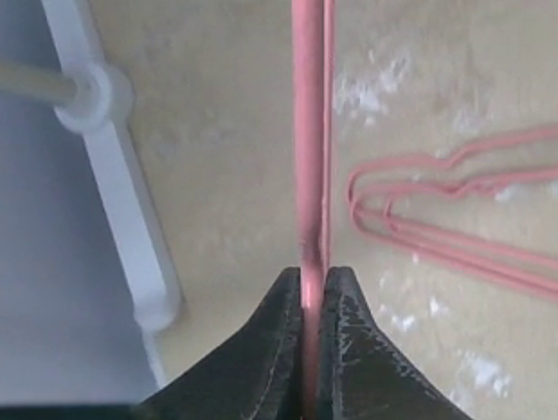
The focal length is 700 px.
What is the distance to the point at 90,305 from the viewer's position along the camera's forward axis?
0.574 meters

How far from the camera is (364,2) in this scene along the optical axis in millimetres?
498

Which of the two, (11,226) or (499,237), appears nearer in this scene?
(499,237)

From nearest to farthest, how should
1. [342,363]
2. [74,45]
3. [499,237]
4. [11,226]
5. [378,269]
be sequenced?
[342,363] < [499,237] < [378,269] < [11,226] < [74,45]

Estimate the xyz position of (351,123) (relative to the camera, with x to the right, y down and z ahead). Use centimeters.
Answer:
(5.3, -6.2, 50.1)

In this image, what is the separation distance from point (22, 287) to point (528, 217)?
0.357 meters

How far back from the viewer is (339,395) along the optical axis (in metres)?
0.082

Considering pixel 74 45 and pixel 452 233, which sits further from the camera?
pixel 74 45

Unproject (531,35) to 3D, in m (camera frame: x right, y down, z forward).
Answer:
(0.171, -0.118, 0.451)

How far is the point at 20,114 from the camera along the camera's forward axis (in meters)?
0.581

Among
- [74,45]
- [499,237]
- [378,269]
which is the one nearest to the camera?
[499,237]

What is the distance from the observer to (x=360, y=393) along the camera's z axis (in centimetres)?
8.2

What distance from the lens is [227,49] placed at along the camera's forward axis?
540 mm

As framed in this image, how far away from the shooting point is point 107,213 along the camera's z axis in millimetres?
611

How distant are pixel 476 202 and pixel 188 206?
0.220 m

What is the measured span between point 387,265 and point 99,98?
25.4cm

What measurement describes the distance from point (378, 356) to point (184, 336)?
0.472 metres

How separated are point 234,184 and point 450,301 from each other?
0.182 m

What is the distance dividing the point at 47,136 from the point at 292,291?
513 mm

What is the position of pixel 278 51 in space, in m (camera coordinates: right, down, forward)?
(0.000, -0.119, 0.523)

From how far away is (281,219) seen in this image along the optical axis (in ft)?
1.713

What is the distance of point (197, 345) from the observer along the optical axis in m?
0.548
